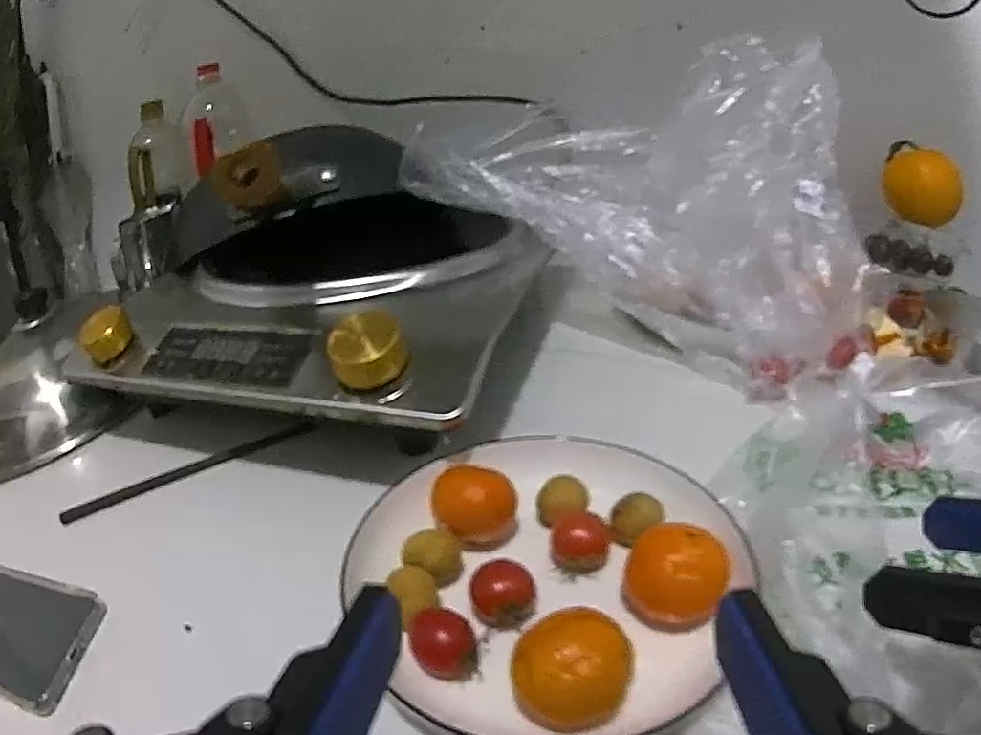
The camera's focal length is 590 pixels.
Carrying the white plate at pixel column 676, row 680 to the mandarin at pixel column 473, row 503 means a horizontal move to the left in the frame.
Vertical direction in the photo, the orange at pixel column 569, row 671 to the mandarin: up.
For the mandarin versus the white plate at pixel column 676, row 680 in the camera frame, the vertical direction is up.
